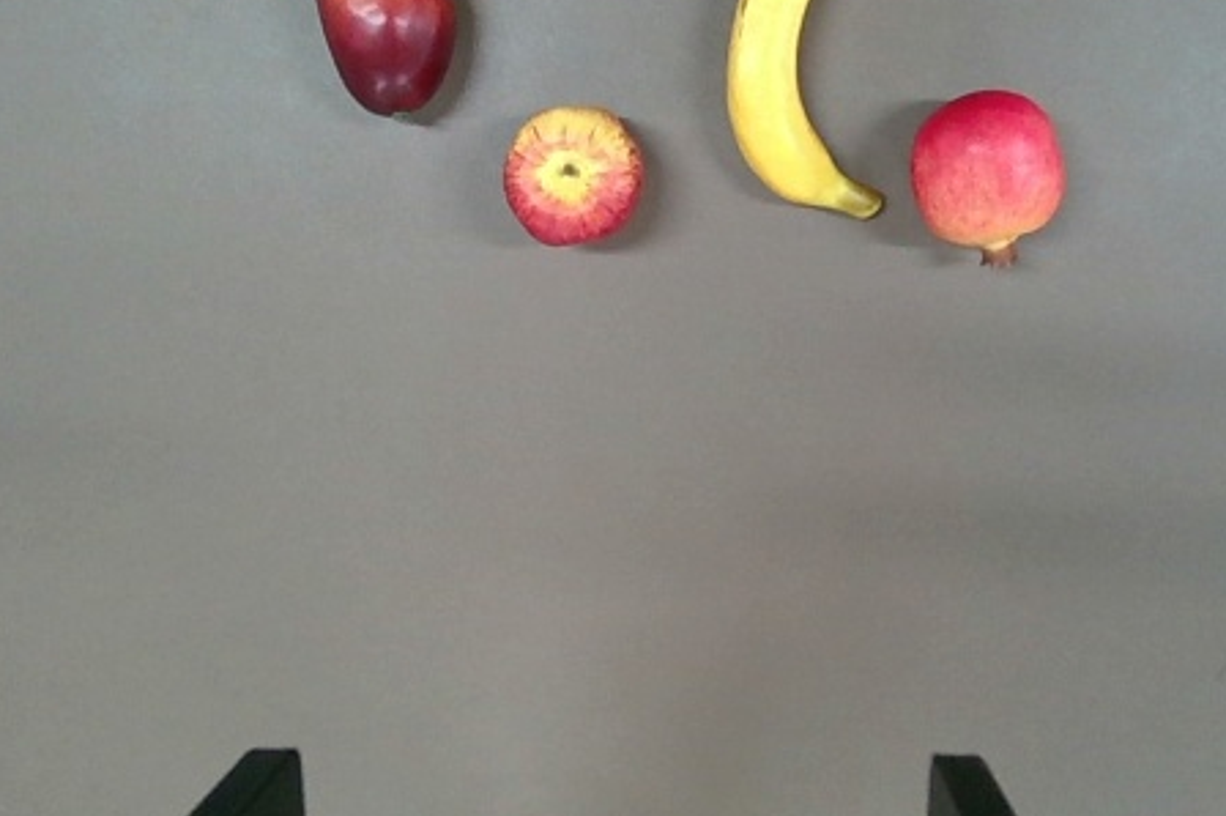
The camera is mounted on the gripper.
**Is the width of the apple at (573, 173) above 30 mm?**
yes

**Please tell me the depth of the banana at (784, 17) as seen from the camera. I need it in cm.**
About 52.7 cm.

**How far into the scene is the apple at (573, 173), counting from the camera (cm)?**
About 52.3 cm.

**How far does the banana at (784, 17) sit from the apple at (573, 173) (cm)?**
Around 13.1 cm, point to point.

